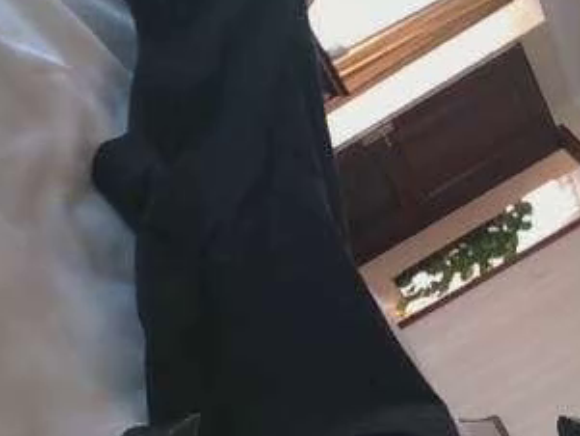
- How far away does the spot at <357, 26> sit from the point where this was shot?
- 5.70 meters
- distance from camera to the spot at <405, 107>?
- 5.08 meters
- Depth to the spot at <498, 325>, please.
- 4.46 meters
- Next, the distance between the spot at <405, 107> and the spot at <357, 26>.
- 0.97 meters
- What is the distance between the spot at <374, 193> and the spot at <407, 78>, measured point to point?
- 0.84 meters
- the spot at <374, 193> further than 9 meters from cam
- no
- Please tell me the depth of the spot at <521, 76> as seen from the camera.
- 5.12 meters
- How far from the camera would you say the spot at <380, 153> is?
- 5.18 meters
